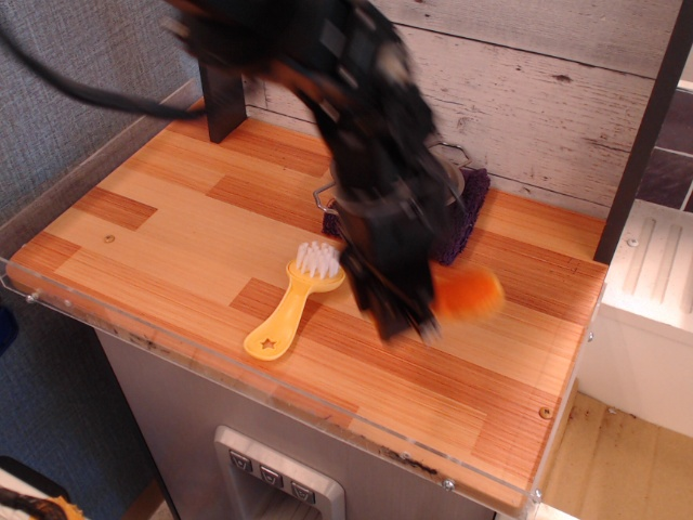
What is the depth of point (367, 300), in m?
0.40
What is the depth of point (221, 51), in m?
0.21
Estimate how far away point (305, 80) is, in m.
0.24
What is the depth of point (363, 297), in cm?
39.7
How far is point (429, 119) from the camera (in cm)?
31.6
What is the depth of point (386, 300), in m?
0.35
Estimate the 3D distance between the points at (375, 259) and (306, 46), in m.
0.14
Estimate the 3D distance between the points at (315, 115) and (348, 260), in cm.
10.1
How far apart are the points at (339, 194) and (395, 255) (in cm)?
4.9
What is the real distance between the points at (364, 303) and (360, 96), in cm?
16.9
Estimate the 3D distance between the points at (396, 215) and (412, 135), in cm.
4.4
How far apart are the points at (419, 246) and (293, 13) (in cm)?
17.2
